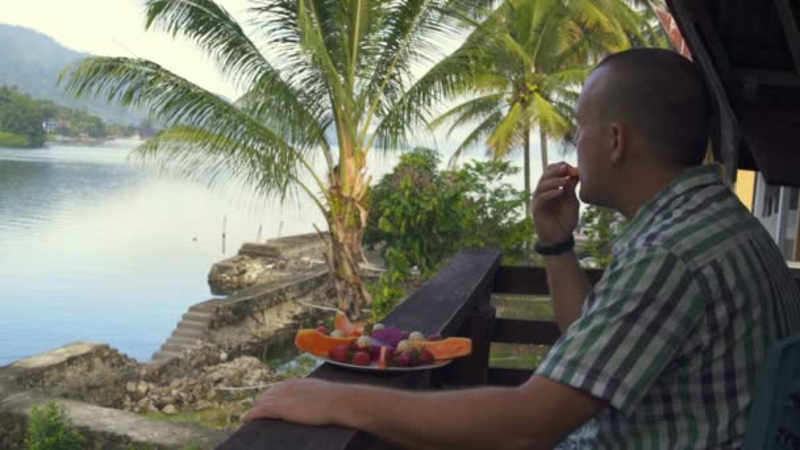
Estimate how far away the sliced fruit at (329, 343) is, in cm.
156.4
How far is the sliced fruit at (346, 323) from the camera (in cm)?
170.9
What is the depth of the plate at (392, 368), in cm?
150.1
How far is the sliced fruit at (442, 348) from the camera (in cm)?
158.7
